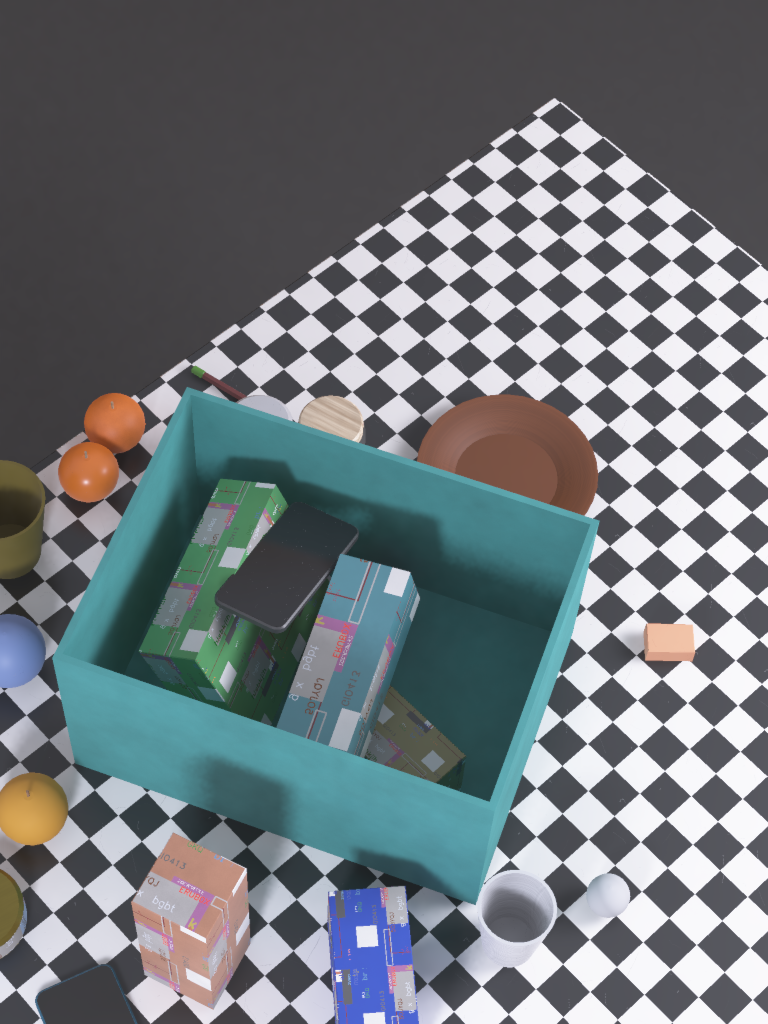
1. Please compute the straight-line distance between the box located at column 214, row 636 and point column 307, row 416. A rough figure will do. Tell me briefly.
About 0.3 m, straight-line.
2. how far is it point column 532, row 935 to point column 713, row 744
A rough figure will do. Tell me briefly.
About 0.3 m, straight-line.
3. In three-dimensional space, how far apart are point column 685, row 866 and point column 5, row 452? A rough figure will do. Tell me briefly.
My estimate is 1.3 m.
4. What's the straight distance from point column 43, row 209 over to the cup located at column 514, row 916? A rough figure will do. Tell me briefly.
Roughly 1.6 m.
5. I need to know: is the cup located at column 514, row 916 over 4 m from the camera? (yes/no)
No
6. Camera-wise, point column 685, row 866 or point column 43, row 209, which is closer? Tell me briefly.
Point column 685, row 866 is closer to the camera.
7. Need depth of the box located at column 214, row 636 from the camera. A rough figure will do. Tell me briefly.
About 1.9 m.
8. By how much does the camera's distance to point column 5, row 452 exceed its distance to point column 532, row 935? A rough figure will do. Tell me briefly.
Around 1.0 m deeper.
